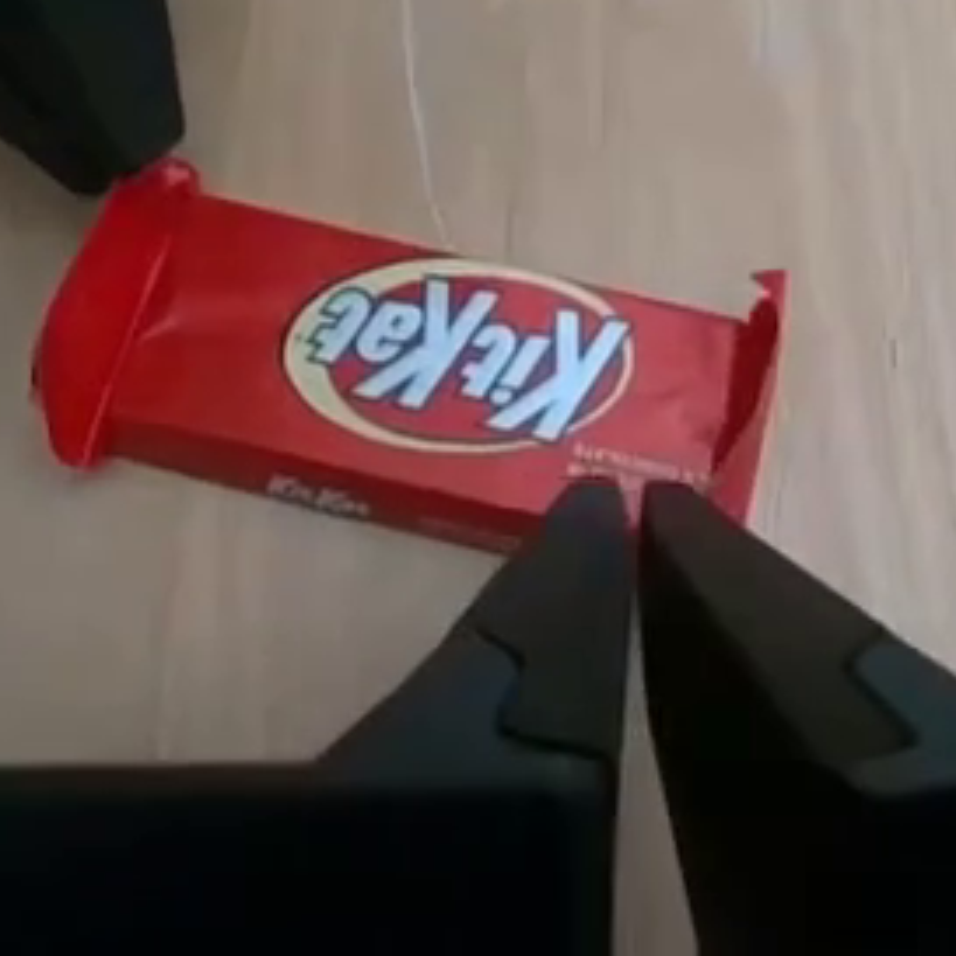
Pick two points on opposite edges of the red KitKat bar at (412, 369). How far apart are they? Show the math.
Actual size ≈ 7.6 cm
Edges: (54, 302), (760, 434)
Apparent size = sqrt((760 - 54)^2 + (434 - 302)^2) = 718 px
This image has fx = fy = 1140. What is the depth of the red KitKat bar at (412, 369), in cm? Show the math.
Depth = focal length * actual size / apparent size = 1140 * 7.6 / 718 = 12.1 cm
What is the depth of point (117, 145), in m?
0.121
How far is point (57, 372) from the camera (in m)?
0.118
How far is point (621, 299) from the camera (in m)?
0.123
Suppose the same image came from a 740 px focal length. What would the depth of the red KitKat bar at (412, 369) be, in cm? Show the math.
Depth = focal length * actual size / apparent size = 740 * 7.6 / 718 = 7.8 cm
